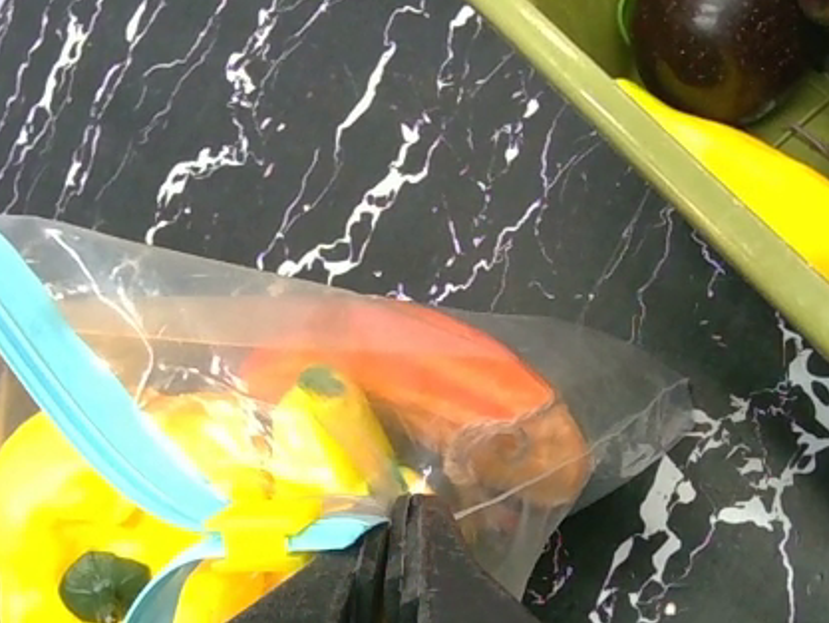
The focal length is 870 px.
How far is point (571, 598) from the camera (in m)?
0.333
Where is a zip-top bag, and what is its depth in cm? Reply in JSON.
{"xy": [138, 474], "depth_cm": 13.5}
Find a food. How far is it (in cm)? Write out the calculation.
Pixel: (722, 30)
Endpoints: (631, 24), (808, 24)
Size in the image = 808 - 631 = 177 px
Actual size ≈ 5.4 cm
Depth = focal length * actual size / size in the image = 870 * 5.4 / 177 = 26.5 cm
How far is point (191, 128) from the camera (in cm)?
48.4
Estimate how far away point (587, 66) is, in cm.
17.9
